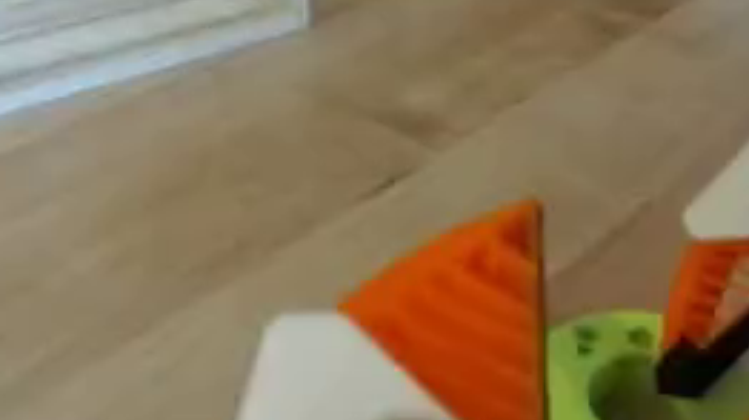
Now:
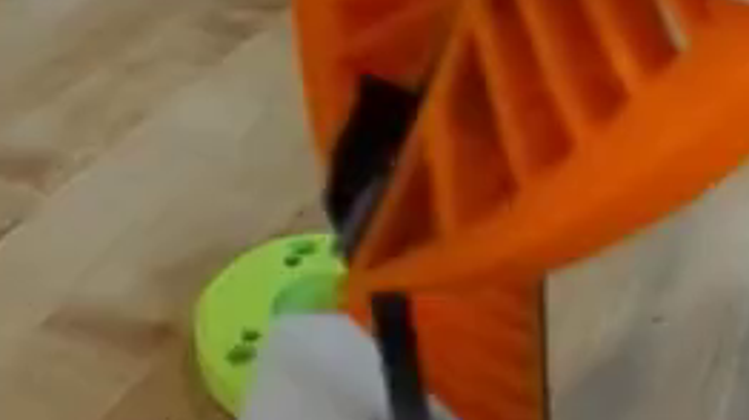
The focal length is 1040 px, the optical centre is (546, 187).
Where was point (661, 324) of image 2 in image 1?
out of view
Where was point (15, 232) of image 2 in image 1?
[406, 181]
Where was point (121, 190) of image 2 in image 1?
[495, 159]
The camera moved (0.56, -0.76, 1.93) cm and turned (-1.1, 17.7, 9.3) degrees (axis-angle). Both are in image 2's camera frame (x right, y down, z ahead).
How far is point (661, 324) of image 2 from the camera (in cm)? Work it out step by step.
Match in image 1: out of view, so can't triangulate
Depth ≈ 41.0 cm
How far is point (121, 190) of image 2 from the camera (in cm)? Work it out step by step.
Match in image 1: (495, 159)
Lens distortion: small
Corrected for the turn = (495, 159) rotated by (1.1, -17.7, -9.3) degrees = (152, 173)
Parallax in x = 152 - 121 = 31 px
Pixels from centre = 152 - 546 = -394 px
Depth = (focal length * move right - pixels from centre * move ahead) / parallax = (1040 * 0.56 - (-394) * 1.93) / 31 = (582.4 - (-760.42)) / 31 = 1342.82 / 31 = 43.3 cm
